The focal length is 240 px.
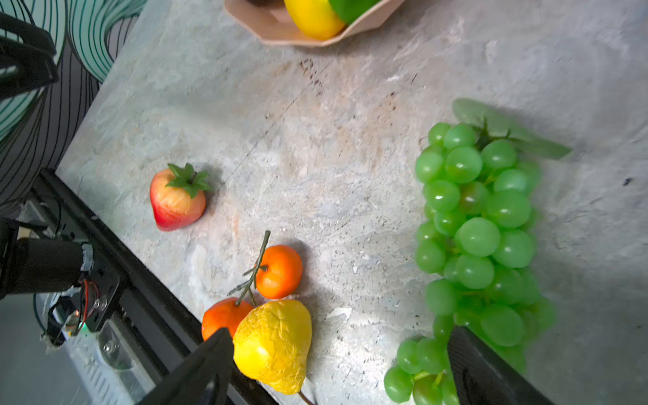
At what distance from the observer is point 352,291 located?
0.198 metres

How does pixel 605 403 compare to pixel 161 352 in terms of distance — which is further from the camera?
pixel 161 352

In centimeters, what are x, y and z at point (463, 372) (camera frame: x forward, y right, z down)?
(8.1, 4.8, 5.5)

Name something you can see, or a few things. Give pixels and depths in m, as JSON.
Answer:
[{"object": "yellow pear", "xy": [274, 344], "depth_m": 0.161}]

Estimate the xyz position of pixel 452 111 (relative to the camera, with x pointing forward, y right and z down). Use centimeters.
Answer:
(19.6, 10.8, -7.1)

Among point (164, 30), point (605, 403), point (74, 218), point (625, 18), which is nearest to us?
point (605, 403)

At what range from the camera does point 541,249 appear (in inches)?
5.88

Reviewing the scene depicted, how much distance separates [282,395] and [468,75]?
294mm

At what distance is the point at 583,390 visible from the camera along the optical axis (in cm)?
12.7

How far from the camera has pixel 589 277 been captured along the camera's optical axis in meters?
0.136

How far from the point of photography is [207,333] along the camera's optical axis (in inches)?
7.88

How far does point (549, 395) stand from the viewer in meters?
0.133

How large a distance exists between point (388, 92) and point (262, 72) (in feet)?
0.565

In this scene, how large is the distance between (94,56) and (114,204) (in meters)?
0.355

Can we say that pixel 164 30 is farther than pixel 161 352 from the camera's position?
Yes

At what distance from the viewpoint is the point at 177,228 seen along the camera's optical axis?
29.2 cm

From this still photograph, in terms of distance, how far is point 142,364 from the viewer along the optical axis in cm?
27.8

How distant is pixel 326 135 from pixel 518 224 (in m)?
0.179
